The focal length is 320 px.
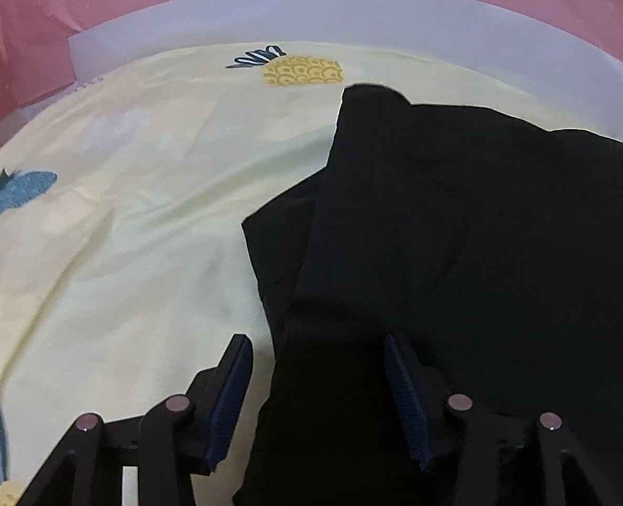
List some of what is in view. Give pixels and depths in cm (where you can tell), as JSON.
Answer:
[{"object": "large black garment", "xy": [501, 222], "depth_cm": 15.5}, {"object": "yellow pineapple-print bed sheet", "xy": [120, 222], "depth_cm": 22.0}, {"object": "white band", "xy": [371, 18]}]

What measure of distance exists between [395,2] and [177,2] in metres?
0.404

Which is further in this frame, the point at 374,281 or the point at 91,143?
the point at 91,143

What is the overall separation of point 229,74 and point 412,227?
0.396 m

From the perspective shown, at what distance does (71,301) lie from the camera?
168 mm

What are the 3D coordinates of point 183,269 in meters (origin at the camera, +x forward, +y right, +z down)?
(0.193, -0.081, 0.010)

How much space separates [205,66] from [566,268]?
0.533m

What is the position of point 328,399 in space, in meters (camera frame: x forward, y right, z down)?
(0.106, 0.006, 0.052)

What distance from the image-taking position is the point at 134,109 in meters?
0.358

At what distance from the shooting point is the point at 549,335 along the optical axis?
118mm

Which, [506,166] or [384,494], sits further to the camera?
[506,166]

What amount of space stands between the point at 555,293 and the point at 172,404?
0.169 m

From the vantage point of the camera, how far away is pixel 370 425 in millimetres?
100

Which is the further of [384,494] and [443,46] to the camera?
[443,46]

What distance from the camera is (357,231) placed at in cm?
14.5

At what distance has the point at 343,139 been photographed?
181mm

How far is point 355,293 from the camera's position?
127 mm

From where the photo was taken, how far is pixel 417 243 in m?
0.151
